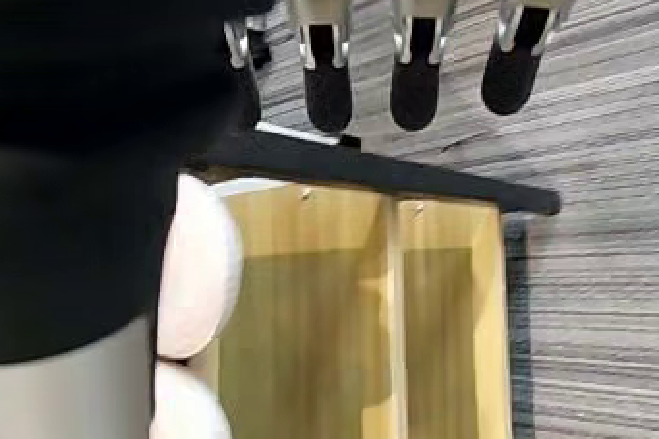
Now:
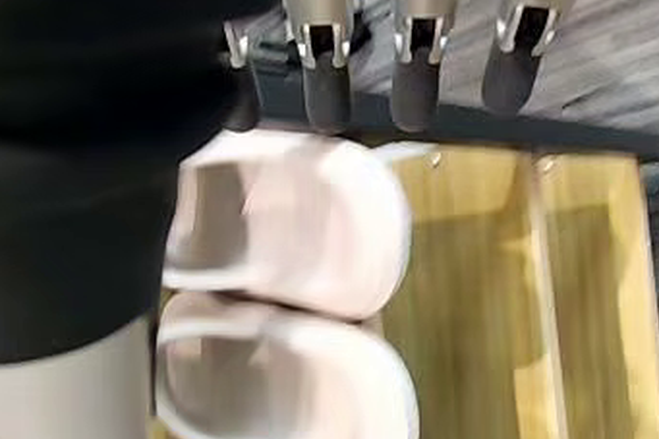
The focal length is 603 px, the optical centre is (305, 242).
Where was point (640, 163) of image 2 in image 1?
[502, 211]
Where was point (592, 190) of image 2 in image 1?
[457, 233]
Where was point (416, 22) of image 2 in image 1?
on the gripper
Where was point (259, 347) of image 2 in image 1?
hidden
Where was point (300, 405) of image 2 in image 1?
out of view
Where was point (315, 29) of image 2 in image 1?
on the gripper
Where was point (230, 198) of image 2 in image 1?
hidden
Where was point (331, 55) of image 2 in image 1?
on the gripper
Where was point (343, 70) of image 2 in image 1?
on the gripper
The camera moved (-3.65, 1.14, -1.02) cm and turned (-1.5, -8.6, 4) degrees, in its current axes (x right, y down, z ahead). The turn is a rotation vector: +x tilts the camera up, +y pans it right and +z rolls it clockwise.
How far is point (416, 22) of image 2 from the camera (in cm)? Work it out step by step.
Same point in image 1: it moves with the camera, so can't triangulate
Depth ≈ 14.3 cm
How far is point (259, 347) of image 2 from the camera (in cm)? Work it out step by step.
Same point in image 1: hidden, so can't triangulate
Depth ≈ 36.4 cm
